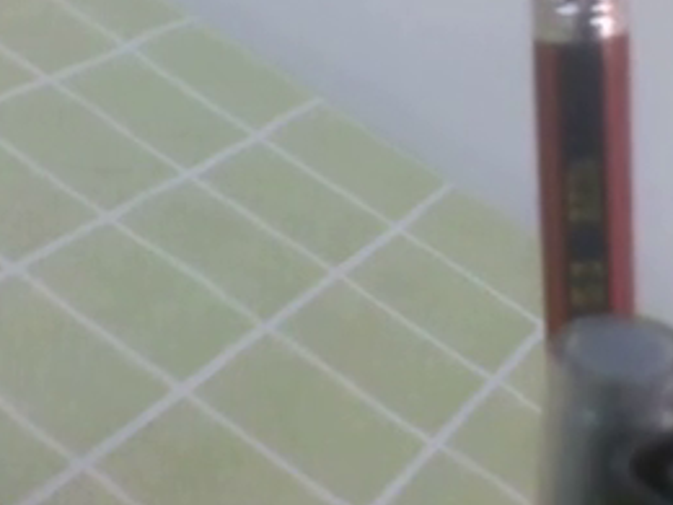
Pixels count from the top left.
the spot at [275, 477] vs the spot at [384, 156], which is further away

the spot at [384, 156]

How far is the spot at [1, 255] from where the picture was taken? Report lengths in mm.

348 mm

How far away from the viewer does the spot at [210, 104] sit? Report lengths in mm.

445 mm

Work out how far the spot at [474, 304] is from the camera's viewpoint. Report lengths in mm.

413 mm

How far back from the lens is the spot at [190, 167]? Report lengths in mm.

412 mm

How far does the spot at [192, 312] lie from the point of view of this shot? Report lengths in mm.

360 mm

How long would a straight line from the spot at [275, 477] to the spot at [210, 104] be? Report lengths in mm.

153 mm

How distant is the spot at [1, 255] from the spot at [192, 312]? Report lengths in mm.

46 mm

